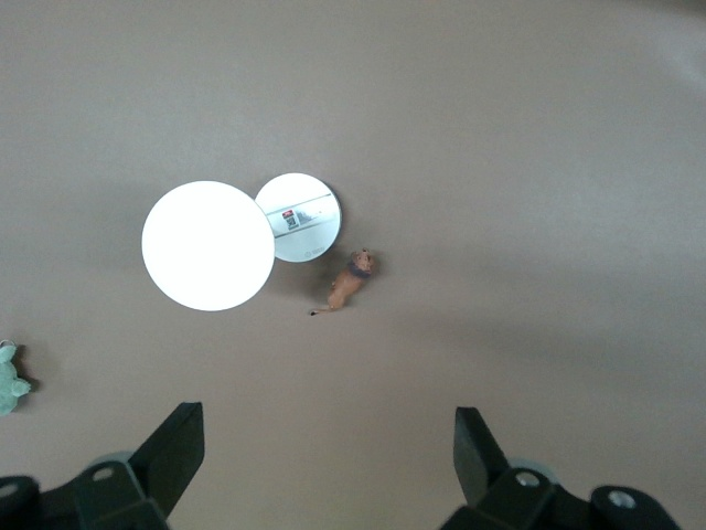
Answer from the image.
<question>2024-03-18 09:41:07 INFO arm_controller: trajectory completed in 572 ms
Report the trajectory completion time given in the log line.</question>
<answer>572 ms</answer>
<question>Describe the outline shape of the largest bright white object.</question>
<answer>It has a circular outline.</answer>
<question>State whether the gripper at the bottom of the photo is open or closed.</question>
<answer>The gripper is open, with its two jaws apart.</answer>
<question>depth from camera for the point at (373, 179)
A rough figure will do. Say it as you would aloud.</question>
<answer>five hundred ninety-two millimetres</answer>
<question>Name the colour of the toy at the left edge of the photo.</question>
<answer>Pale teal green</answer>
